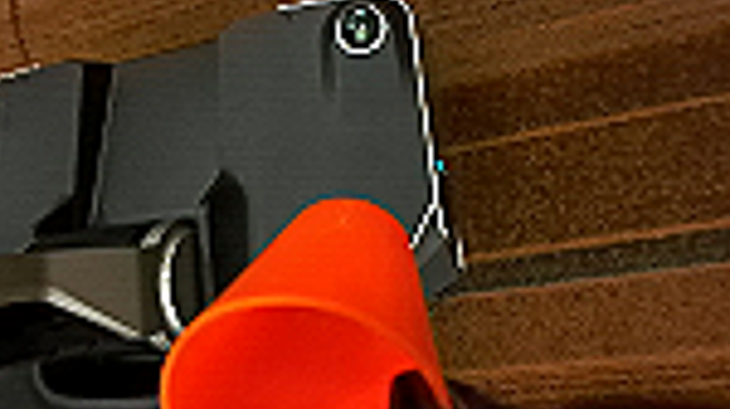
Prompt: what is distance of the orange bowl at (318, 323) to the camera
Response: Around 15.9 cm.

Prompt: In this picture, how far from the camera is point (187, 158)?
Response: Estimated at 52.7 cm.

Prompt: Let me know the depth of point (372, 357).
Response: Depth: 15.6 cm.

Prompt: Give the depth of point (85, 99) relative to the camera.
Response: Depth: 54.7 cm.

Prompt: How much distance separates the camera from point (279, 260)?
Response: Roughly 15.3 cm from the viewpoint.

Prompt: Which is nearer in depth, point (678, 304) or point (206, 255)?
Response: Pretty sure it's point (206, 255).

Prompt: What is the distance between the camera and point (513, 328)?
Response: The camera is 68.4 cm from point (513, 328).

